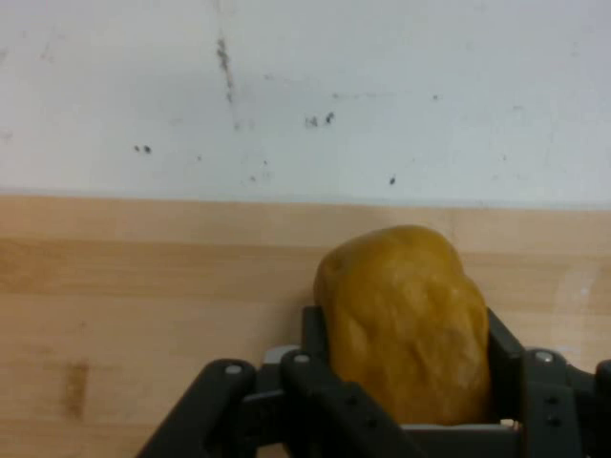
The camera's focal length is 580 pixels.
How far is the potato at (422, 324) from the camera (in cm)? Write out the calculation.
True size: about 4.3 cm
Endpoints: (327, 329), (487, 321)
Apparent size = sqrt((487 - 327)^2 + (329 - 321)^2) = 160 px
Distance = focal length * true size / apparent size = 580 * 4.3 / 160 = 15.6 cm
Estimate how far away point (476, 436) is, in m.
0.110
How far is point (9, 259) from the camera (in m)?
0.240
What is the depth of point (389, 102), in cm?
28.3
